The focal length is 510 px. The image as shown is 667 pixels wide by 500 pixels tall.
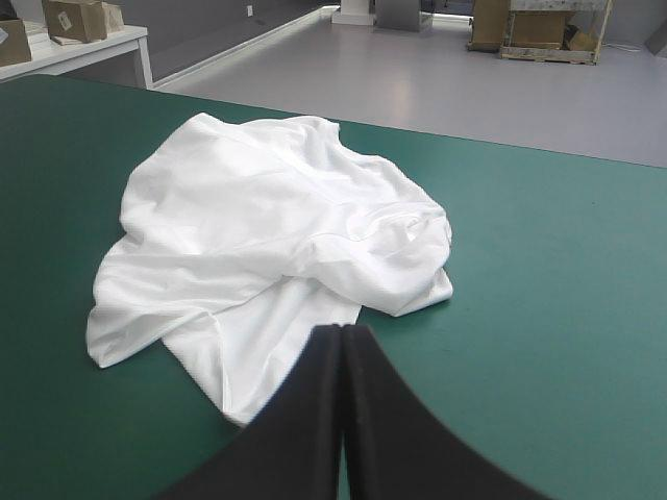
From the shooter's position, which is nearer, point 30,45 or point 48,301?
point 48,301

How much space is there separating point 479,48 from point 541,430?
4990 mm

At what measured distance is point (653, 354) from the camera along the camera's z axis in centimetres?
39.4

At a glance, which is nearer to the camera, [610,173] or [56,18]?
[610,173]

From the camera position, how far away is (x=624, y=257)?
1.659 ft

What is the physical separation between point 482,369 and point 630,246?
0.845ft

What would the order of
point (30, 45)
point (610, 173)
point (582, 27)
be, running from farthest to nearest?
point (582, 27) > point (30, 45) > point (610, 173)

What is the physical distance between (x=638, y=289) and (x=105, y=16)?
245.6cm

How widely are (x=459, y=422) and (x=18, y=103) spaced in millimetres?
828

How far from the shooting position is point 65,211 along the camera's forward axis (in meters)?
0.545

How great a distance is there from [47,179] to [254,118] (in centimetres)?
31.5

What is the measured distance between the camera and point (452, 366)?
0.377 meters

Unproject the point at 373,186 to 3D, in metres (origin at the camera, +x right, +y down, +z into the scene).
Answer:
(0.049, -0.046, 0.613)

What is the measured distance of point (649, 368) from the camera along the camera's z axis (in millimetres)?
382

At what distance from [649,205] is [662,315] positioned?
21.3cm

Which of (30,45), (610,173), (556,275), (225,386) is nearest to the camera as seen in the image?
(225,386)

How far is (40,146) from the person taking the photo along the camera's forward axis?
68.7 centimetres

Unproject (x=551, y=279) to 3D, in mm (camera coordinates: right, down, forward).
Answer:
(200, 49, 471)

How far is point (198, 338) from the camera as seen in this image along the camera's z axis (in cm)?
38.2

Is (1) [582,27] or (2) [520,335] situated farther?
(1) [582,27]

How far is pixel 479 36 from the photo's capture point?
4.770 metres

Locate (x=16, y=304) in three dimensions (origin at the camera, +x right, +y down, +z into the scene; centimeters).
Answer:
(-25.4, 6.4, 41.7)

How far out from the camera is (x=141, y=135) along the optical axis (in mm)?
731
